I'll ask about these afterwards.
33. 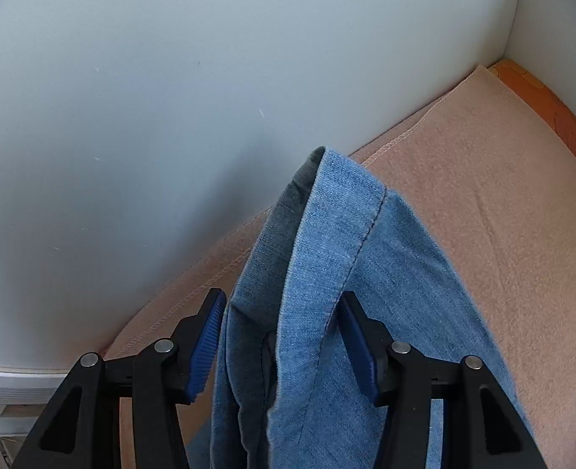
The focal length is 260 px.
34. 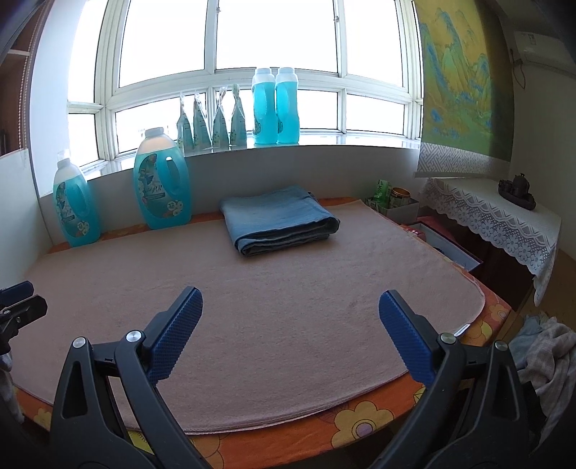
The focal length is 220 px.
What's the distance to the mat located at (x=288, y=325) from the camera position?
0.285 meters

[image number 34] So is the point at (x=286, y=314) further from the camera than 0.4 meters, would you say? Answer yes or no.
No

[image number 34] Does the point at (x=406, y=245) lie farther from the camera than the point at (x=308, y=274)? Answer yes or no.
Yes

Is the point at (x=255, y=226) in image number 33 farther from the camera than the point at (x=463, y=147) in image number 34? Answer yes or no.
No

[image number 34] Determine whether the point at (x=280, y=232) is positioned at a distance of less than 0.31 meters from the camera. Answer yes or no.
No

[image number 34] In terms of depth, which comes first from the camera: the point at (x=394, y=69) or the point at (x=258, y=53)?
The point at (x=258, y=53)

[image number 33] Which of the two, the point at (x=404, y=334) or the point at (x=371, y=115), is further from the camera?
The point at (x=371, y=115)

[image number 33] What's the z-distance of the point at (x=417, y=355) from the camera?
0.069 meters

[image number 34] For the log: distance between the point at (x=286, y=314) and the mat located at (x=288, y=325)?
0.021 meters

